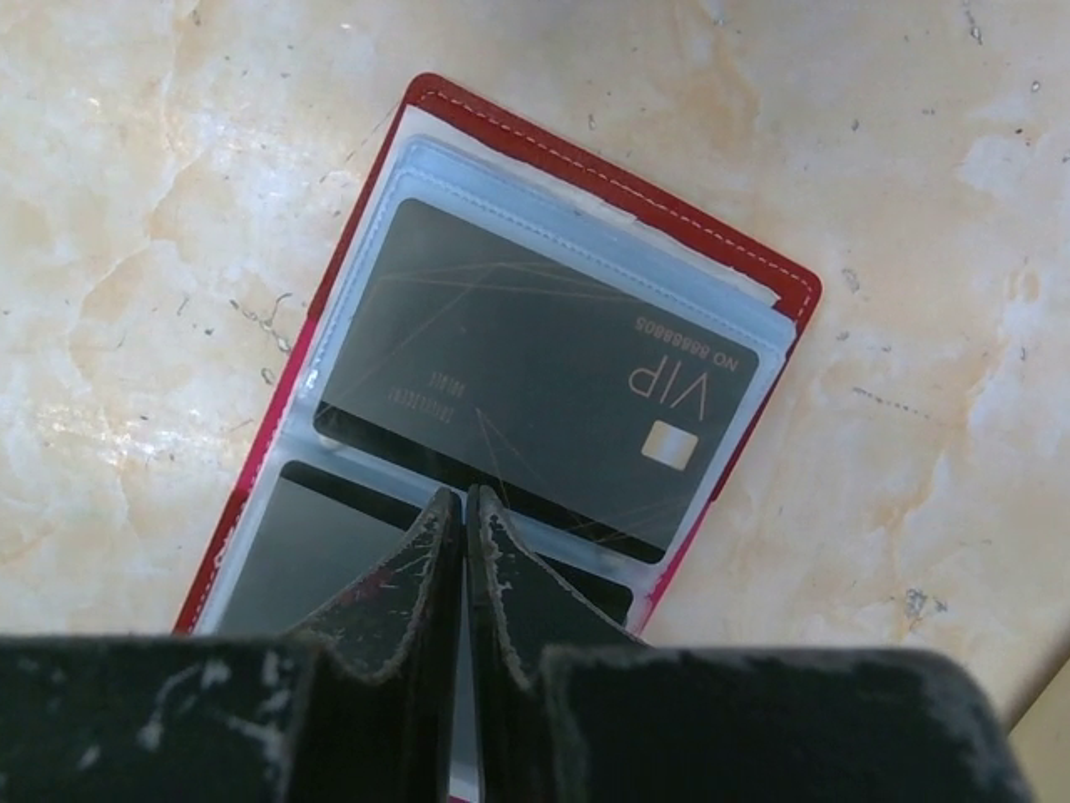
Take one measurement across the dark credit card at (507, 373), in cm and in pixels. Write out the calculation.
Physical size ≈ 8.5 cm
Opposite edges: (356, 311), (712, 457)
Size in pixels = √((712 - 356)² + (457 - 311)²) = 385 px
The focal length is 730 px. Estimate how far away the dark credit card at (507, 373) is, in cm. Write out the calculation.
Depth = focal length · physical size / size in pixels = 730 · 8.5 / 385 = 16.1 cm
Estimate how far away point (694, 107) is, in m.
0.160
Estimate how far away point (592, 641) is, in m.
0.077
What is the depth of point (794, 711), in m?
0.032
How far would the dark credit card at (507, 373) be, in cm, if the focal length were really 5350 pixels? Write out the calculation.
Depth = focal length · physical size / size in pixels = 5350 · 8.5 / 385 = 118.1 cm
